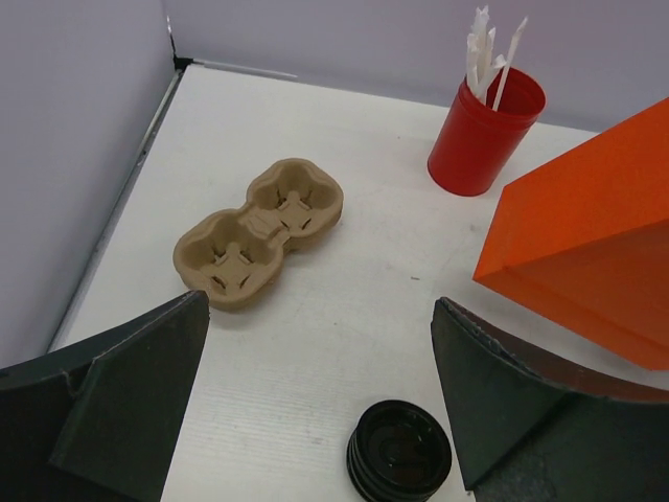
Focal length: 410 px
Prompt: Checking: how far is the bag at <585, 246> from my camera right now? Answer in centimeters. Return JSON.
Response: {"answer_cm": 28.0}

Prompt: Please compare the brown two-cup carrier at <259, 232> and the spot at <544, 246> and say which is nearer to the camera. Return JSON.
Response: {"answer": "spot at <544, 246>"}

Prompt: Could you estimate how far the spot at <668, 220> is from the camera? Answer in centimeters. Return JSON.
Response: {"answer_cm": 23.4}

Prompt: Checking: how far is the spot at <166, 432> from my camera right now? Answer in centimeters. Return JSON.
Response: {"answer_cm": 11.4}

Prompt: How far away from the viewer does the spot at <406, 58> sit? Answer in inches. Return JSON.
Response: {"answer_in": 26.8}

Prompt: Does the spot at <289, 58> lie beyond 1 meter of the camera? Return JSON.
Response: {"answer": false}

